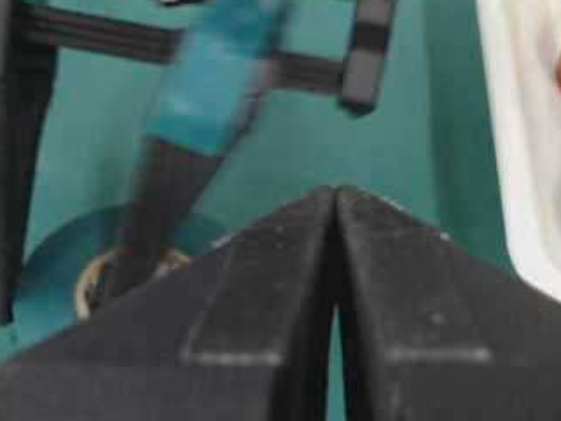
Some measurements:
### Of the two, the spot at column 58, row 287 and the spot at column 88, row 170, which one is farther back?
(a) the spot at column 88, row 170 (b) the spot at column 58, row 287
(a) the spot at column 88, row 170

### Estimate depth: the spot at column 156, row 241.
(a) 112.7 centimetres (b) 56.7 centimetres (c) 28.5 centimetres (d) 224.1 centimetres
(c) 28.5 centimetres

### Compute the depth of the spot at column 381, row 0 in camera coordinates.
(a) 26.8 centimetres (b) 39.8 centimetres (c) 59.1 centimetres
(a) 26.8 centimetres

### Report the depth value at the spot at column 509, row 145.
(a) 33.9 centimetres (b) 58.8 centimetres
(a) 33.9 centimetres

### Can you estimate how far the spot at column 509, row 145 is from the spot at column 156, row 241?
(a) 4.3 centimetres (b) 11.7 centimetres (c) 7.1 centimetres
(b) 11.7 centimetres

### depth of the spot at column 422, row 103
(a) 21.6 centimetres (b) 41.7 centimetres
(b) 41.7 centimetres

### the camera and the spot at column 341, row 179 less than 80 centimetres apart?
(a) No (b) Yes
(b) Yes

